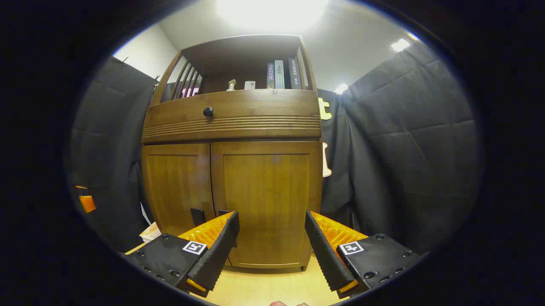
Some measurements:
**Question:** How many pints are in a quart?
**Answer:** Two pints

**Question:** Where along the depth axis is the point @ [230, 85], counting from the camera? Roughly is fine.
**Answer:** ~52 cm

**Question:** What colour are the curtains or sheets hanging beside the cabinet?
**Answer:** Dark grey or black

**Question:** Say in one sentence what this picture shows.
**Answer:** A fisheye view shows a wooden cabinet with closed doors and an open upper section holding a few items, with two gripper fingers reaching in from below.

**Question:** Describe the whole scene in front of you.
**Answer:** You are facing a brown wooden cabinet with two closed doors, a drawer with a dark knob above them, and an open space at the top holding upright books or cases and a few small objects. Dark fabric hangs on both sides, and a bright light shines on the ceiling. Your black and orange gripper fingers, with black-and-white square tags, are at the bottom of the view.

